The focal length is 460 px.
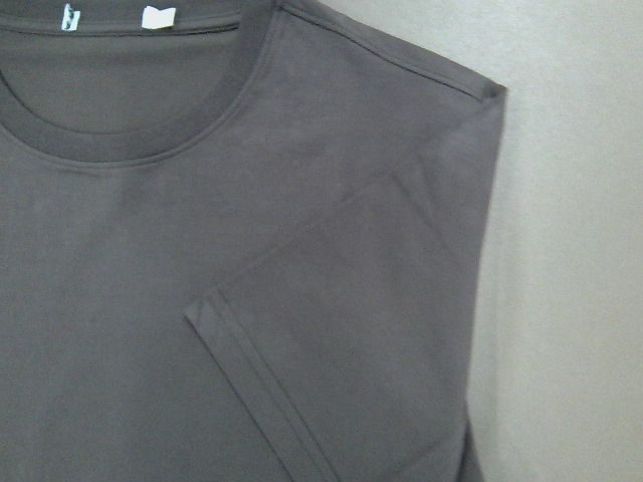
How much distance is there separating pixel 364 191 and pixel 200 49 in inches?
5.05

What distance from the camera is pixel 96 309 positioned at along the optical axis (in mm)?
269

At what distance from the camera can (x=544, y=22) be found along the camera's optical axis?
0.850 feet

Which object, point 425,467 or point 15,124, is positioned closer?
point 425,467

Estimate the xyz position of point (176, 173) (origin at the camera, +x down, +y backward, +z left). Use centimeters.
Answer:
(-3.9, -27.1, 8.5)

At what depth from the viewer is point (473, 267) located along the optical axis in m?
0.255

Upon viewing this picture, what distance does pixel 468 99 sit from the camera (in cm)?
26.0

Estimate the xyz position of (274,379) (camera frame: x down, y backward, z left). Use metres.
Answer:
(0.077, -0.255, 0.026)

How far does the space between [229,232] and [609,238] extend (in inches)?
8.23

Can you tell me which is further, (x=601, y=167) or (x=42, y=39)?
(x=42, y=39)

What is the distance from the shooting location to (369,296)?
0.848 feet

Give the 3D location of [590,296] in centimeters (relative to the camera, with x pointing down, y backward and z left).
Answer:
(3.1, -25.0, -14.4)

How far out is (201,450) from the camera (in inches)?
10.01

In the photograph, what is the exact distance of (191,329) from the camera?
26.3cm

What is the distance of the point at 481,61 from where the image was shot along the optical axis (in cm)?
26.1

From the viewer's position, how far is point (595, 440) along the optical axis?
0.806 ft

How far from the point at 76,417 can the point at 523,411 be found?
0.816ft

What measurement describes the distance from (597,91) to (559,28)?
4.1 centimetres

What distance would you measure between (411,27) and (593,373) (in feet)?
0.705

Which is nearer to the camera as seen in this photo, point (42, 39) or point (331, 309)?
point (331, 309)

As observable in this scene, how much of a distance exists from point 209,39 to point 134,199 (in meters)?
0.104
